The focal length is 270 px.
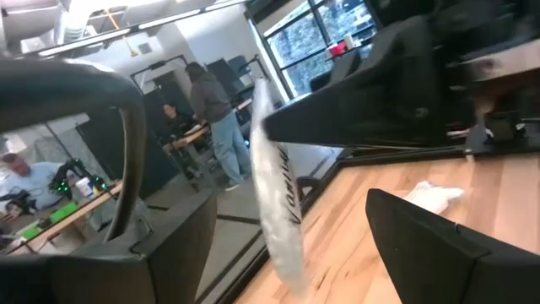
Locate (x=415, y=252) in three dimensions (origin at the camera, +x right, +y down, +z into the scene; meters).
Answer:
(0.041, 0.028, 0.077)

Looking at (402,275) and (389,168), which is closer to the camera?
(402,275)

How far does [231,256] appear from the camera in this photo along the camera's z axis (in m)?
2.31

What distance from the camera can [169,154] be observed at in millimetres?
3879

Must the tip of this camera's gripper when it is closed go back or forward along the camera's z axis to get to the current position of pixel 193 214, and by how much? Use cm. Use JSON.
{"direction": "back", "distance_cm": 3.0}

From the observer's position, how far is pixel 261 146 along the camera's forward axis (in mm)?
132

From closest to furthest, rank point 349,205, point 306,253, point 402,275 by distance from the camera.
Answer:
point 402,275
point 306,253
point 349,205

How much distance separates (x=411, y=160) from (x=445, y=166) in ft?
0.28

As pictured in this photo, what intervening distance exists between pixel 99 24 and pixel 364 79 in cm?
466.7

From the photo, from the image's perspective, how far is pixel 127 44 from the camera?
4.02 meters

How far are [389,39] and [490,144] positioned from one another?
1.768ft

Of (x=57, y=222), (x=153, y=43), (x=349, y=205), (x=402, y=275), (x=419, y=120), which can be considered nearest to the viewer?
(x=402, y=275)

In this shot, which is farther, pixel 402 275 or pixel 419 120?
pixel 419 120

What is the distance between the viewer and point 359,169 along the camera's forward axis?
72.2cm

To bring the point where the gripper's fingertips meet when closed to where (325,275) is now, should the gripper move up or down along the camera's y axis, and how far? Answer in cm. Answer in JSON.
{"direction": "down", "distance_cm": 18.5}

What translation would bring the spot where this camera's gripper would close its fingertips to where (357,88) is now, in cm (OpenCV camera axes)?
(3.0, -5.0, 1.7)

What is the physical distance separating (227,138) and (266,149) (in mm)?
3435

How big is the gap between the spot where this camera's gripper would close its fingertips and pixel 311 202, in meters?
0.59

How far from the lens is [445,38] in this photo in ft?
0.41

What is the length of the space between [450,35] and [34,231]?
3.40m

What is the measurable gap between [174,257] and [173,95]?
13.644ft

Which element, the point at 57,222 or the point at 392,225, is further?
the point at 57,222

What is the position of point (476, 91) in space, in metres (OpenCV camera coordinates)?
(0.092, -0.028, 0.122)

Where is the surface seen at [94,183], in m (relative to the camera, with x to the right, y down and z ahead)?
(-1.818, 0.298, 2.773)

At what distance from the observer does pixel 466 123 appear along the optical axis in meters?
0.13

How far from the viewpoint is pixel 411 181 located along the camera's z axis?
57.3cm

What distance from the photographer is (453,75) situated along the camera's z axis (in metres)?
0.12
